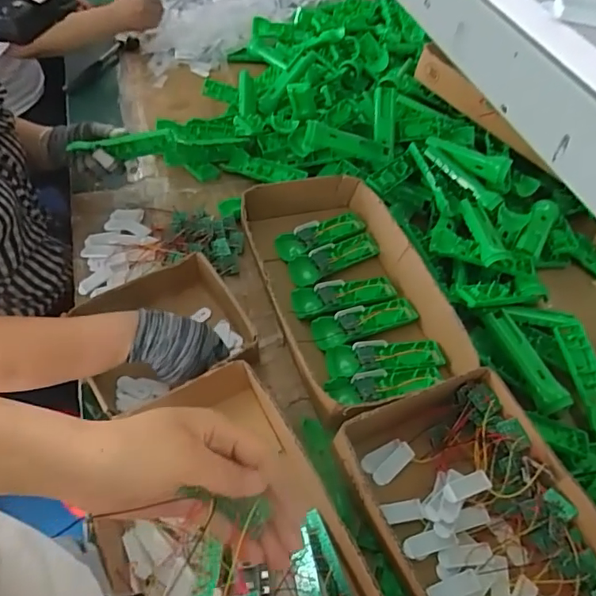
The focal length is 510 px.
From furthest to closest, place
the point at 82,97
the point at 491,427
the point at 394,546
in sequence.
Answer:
the point at 82,97 → the point at 491,427 → the point at 394,546

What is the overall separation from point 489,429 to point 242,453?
39.6cm

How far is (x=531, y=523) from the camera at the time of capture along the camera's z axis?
564 millimetres

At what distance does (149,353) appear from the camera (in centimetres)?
63.2

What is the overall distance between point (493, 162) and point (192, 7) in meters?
0.990

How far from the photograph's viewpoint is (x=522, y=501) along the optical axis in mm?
574

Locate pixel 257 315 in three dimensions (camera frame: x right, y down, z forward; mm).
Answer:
(-63, 26, 785)

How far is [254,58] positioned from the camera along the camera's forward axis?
1.274 m

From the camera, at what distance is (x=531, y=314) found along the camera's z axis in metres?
0.794

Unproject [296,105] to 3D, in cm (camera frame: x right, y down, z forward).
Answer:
(-0.2, -36.1, 96.0)

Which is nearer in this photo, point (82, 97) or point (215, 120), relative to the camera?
point (215, 120)

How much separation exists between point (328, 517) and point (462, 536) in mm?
152

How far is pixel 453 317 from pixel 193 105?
30.60 inches

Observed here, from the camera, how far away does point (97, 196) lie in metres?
0.959

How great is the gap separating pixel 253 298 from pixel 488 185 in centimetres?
49.3

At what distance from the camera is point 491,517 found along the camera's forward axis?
1.875ft

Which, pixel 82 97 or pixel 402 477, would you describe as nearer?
pixel 402 477

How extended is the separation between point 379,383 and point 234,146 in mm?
558

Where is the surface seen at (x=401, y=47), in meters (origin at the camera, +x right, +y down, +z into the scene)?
(0.254, -0.615, 1.254)

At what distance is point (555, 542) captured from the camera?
1.822ft

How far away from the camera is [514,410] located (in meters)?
0.614

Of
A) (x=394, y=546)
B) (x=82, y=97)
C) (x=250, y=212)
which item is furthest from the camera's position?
(x=82, y=97)

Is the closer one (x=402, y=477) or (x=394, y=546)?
(x=394, y=546)
